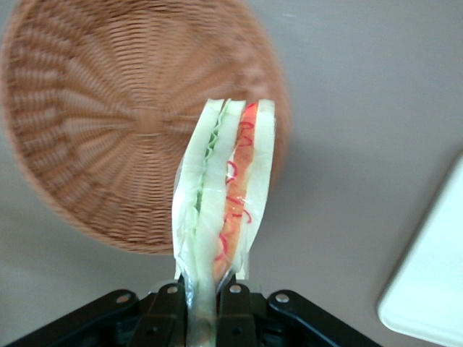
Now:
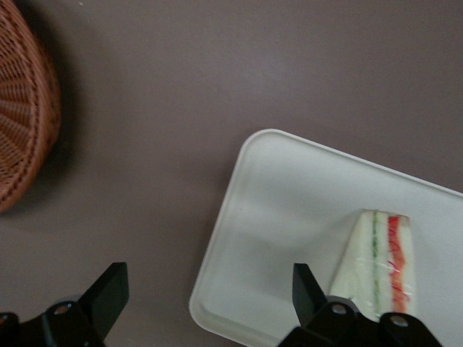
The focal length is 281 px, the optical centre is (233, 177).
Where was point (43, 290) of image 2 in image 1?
hidden
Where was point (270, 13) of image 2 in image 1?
out of view
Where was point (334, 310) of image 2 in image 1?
on the gripper
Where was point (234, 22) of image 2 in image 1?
out of view
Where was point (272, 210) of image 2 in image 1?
out of view
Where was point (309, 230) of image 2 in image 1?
out of view
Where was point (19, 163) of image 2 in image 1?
hidden
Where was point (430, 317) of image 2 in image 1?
out of view
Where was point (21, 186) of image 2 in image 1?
hidden
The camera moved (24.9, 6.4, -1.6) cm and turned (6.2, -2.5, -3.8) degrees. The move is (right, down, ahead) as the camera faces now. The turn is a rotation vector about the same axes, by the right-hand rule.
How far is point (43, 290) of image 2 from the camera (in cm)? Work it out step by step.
Match in image 1: hidden, so can't triangulate
Estimated depth ≈ 39.4 cm
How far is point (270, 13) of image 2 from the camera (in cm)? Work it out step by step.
Match in image 1: out of view, so can't triangulate
Estimated depth ≈ 28.2 cm
